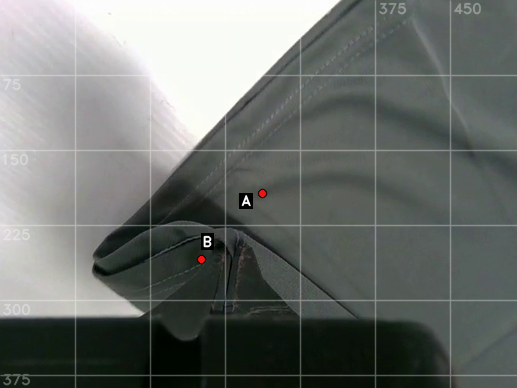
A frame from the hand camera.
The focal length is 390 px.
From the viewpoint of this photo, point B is 0.20 meters away.
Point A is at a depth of 0.20 meters.
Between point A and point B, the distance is 0.05 meters.
